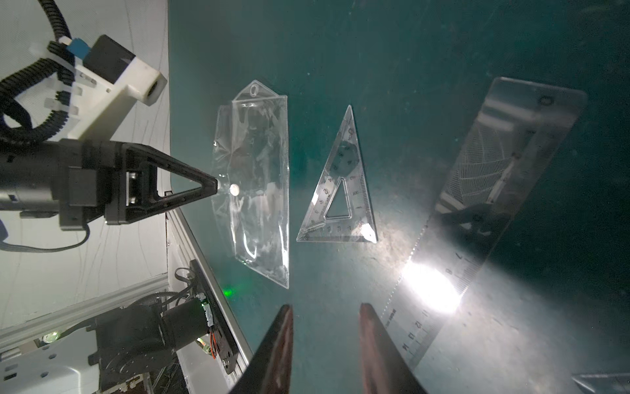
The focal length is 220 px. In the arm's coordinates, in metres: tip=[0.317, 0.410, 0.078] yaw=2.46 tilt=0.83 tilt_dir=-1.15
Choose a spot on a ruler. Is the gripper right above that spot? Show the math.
Ruler: at (528, 114)
Where the gripper would land: (391, 270)
Offset right in the picture ≈ 0.056 m
Offset up in the picture ≈ 0.082 m
Picture right, in the arm's axes = (cos(yaw), sin(yaw)) = (cos(2.46), sin(2.46)) = (-0.777, 0.630)
Picture up, in the arm's axes = (-sin(yaw), cos(yaw)) = (-0.630, -0.777)
Move = offset right × picture right + offset up × picture up = 0.056 × (-0.777, 0.630) + 0.082 × (-0.630, -0.777) = (-0.095, -0.028) m
Target = tip + move = (0.317, 0.410) + (-0.095, -0.028) = (0.222, 0.382) m
Distance to move = √((-0.095)² + (-0.028)²) = 0.099 m
Lined up (within 0.02 m)? 0.099 ≥ 0.02, so no
